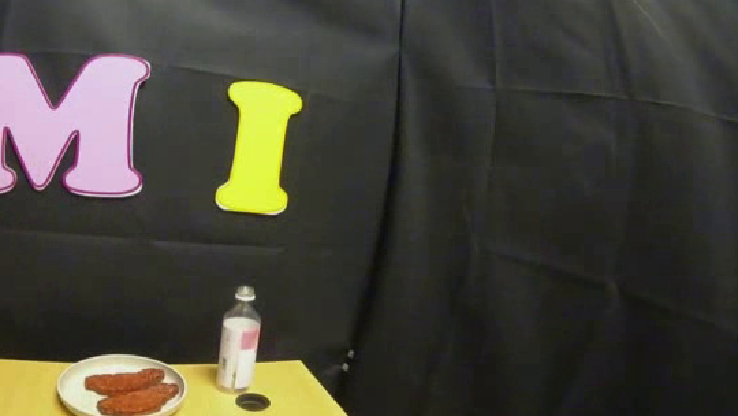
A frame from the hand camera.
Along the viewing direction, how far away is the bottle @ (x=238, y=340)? 63.8 cm
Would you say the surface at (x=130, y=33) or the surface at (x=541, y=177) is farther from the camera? the surface at (x=541, y=177)
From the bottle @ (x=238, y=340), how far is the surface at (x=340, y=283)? 46.6 cm
